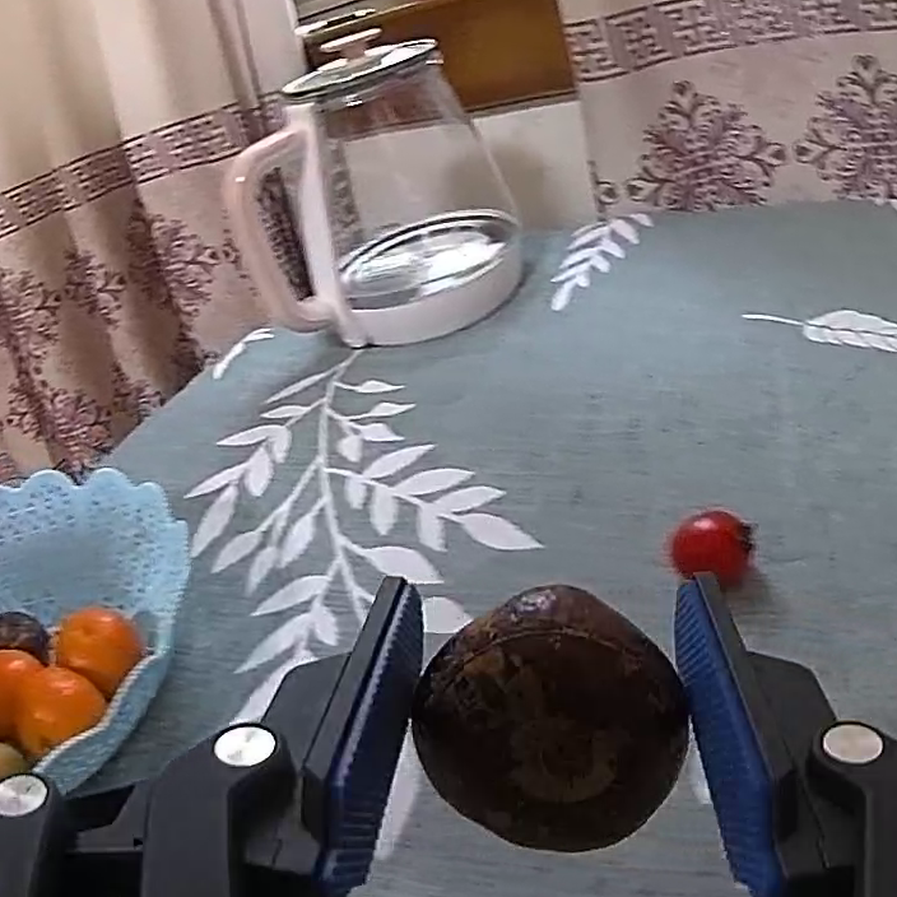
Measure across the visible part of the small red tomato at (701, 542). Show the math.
Physical size ≈ 3.0 cm
Edge pixels: (672, 534), (751, 556)
Size in pixels = √((751 - 672)² + (556 - 534)²) = 82 px
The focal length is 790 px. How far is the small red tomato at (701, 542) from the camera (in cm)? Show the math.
Distance from the camera = focal length × physical size / size in pixels = 790 × 3.0 / 82 = 28.9 cm
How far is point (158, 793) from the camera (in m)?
0.065
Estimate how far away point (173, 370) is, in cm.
84.6
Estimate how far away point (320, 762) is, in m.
0.074
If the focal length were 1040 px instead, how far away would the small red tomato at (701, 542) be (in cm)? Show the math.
Distance from the camera = focal length × physical size / size in pixels = 1040 × 3.0 / 82 = 38.0 cm
